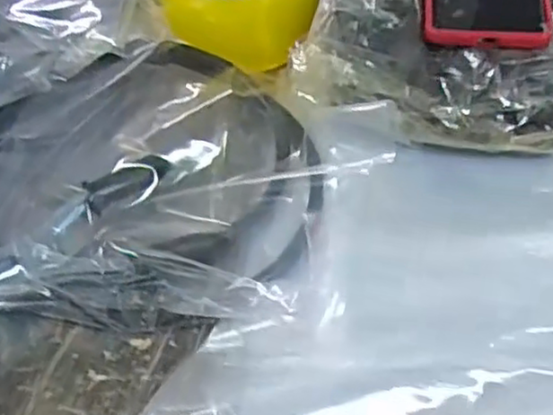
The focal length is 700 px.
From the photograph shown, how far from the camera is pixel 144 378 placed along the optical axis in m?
0.376

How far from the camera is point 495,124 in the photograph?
16.84 inches

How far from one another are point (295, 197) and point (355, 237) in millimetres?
45

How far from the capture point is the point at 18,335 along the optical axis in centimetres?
38.7

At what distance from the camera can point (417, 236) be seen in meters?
0.427

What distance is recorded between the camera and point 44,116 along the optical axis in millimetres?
453

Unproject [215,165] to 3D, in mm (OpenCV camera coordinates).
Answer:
(-39, -27, 450)

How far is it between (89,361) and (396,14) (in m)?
0.284

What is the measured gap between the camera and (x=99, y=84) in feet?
1.538

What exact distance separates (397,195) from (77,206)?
0.197 meters

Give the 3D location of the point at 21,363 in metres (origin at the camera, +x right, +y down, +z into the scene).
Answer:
(-0.139, 0.085, 0.380)

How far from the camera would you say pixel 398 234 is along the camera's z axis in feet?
1.404

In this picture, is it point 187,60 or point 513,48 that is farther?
point 187,60

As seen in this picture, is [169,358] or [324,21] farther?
[324,21]

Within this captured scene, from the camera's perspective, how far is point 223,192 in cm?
44.1

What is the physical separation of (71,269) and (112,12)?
0.642ft

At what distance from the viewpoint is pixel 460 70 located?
0.438 meters

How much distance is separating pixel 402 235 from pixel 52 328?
8.36 inches

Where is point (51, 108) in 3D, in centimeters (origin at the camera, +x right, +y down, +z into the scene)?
(-14.8, -6.5, 45.6)

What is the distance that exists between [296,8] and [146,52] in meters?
0.118

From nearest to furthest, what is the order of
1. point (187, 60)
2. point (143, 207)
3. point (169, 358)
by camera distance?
point (169, 358) → point (143, 207) → point (187, 60)

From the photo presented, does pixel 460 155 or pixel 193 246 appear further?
pixel 460 155

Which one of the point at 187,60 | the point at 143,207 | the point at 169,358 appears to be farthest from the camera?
the point at 187,60
